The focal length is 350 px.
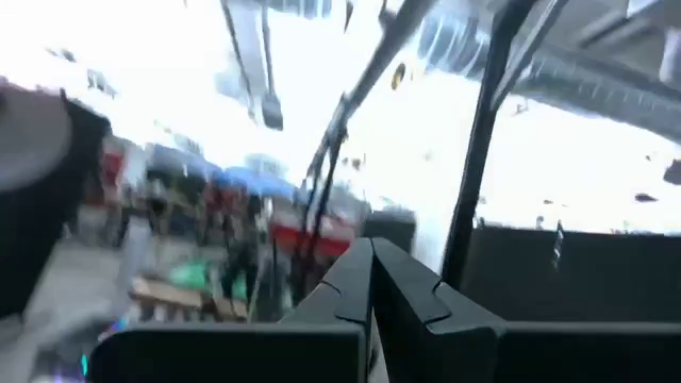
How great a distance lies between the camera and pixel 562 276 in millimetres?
2258

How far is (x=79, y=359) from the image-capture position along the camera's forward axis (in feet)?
4.540

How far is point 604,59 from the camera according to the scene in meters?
2.465

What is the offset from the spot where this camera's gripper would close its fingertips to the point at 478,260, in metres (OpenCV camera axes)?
(1.160, 0.548, 2.853)

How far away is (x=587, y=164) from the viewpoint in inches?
140.04

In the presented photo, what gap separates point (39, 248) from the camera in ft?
8.248

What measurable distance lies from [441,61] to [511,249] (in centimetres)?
154.8

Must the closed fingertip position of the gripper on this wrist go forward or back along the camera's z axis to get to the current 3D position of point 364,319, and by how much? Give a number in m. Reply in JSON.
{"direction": "back", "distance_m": 0.051}

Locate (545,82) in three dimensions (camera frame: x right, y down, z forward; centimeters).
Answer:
(147.1, -81.3, 247.8)

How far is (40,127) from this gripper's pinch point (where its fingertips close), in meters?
0.446

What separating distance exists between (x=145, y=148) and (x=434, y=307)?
5842 millimetres

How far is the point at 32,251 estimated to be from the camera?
246.5 cm

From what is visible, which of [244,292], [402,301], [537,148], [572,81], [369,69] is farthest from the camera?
[537,148]

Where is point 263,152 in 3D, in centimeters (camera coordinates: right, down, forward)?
(-119.4, -62.8, 519.1)

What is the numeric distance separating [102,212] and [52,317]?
100.59 inches

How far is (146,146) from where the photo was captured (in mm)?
5068

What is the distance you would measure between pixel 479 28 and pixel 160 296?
238.8 centimetres

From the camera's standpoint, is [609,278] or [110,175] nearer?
[609,278]

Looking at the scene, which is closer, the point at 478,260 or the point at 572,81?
the point at 572,81

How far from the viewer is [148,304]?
5.004ft

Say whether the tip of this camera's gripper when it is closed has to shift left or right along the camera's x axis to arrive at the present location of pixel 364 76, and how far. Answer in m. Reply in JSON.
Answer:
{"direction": "right", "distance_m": 0.132}

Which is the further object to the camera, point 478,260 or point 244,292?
point 478,260

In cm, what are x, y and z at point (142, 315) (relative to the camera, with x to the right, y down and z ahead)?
(-91.8, 55.4, 156.2)

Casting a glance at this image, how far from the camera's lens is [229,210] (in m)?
5.103

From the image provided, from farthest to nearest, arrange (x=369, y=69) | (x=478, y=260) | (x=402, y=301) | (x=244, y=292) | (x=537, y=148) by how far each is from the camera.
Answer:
(x=537, y=148) > (x=478, y=260) > (x=369, y=69) > (x=244, y=292) > (x=402, y=301)
